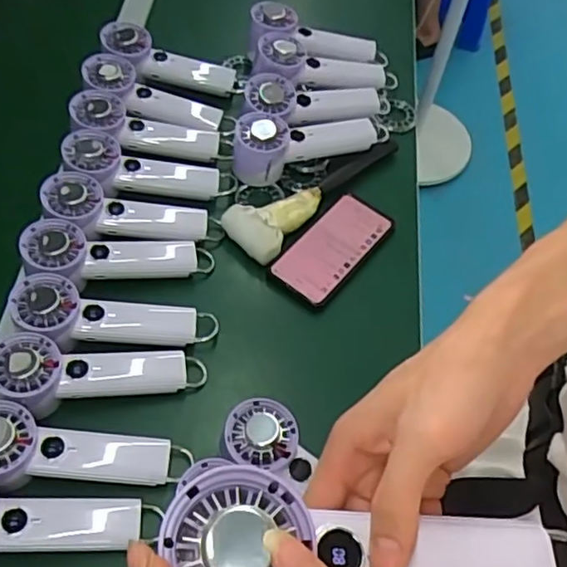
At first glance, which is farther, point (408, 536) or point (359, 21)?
point (359, 21)

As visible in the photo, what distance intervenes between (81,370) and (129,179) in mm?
240

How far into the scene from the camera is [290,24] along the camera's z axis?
848 millimetres

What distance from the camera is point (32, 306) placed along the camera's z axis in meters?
0.568

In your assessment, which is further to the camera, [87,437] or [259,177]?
[259,177]

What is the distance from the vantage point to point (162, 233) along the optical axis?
26.54 inches

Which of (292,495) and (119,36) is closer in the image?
(292,495)

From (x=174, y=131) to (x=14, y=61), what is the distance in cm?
65.8

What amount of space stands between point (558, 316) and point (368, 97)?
583 millimetres

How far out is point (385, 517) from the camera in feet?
0.845

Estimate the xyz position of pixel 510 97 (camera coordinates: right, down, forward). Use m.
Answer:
(0.814, -0.665, 2.275)

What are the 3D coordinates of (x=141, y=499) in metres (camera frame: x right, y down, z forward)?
(-0.124, 0.188, 0.531)

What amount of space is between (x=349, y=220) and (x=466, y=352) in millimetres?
457

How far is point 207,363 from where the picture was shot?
2.021 feet

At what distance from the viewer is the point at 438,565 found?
26.2cm

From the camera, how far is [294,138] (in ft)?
2.426

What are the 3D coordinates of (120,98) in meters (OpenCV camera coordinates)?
(-0.196, -0.222, 0.748)

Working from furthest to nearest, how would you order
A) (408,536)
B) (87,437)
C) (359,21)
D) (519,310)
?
(359,21) → (87,437) → (519,310) → (408,536)

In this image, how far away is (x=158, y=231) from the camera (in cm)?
67.3

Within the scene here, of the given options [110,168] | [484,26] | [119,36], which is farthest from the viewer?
[484,26]

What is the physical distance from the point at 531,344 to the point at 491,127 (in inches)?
79.26

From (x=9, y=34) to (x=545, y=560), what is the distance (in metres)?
1.248

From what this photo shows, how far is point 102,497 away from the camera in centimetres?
51.9
